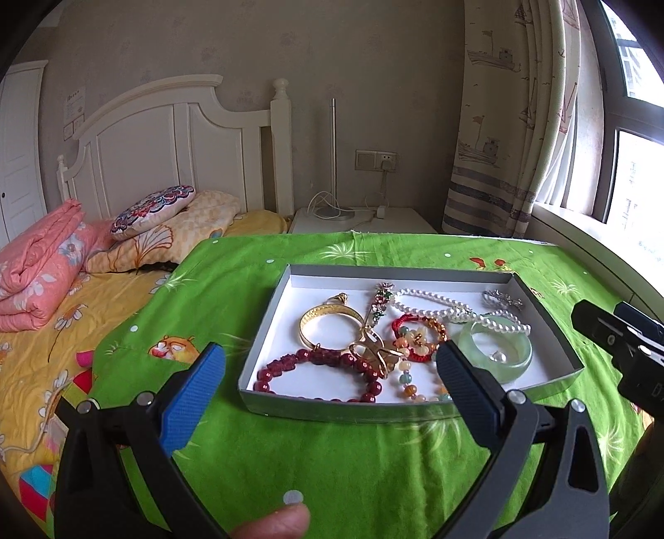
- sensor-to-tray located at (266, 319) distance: 211 mm
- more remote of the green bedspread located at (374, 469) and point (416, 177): point (416, 177)
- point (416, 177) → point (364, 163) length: 235 mm
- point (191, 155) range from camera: 898 mm
